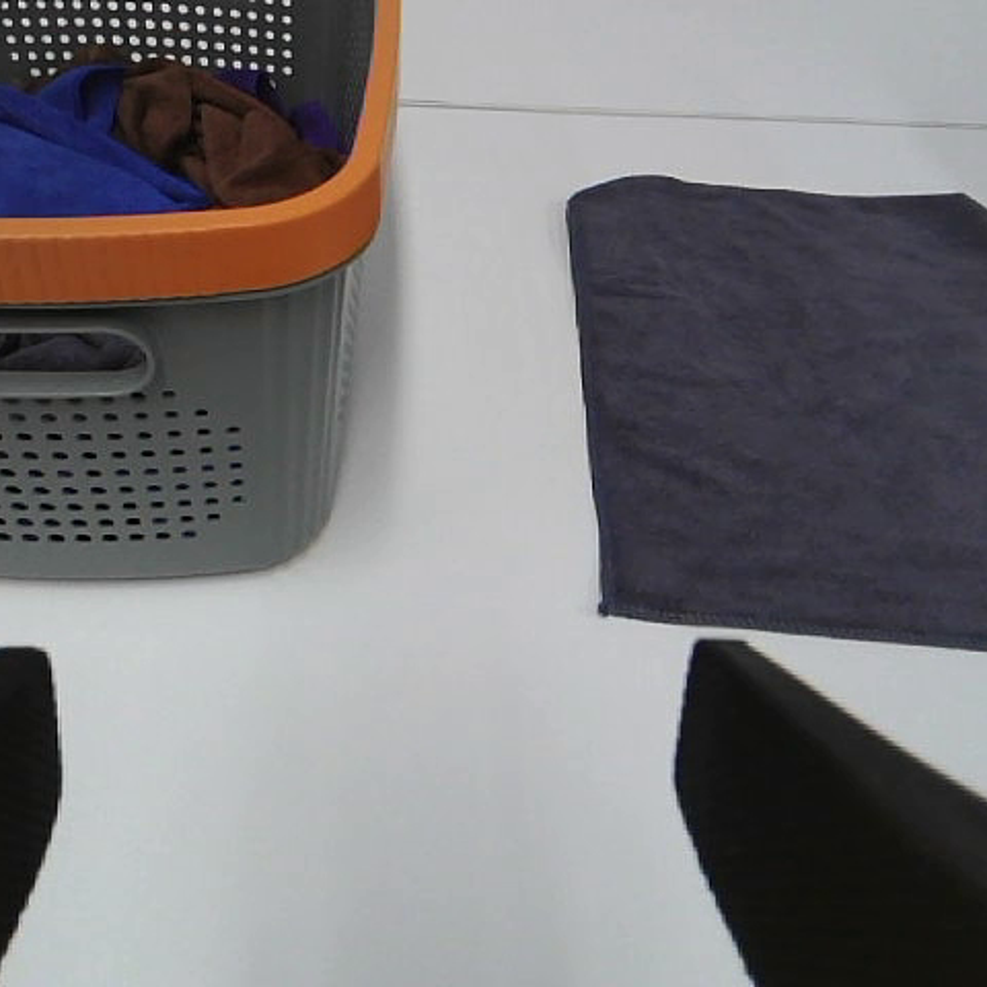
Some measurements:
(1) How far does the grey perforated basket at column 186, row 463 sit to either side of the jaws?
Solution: left: 2.5 inches
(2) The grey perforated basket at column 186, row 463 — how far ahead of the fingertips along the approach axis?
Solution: 9.6 inches
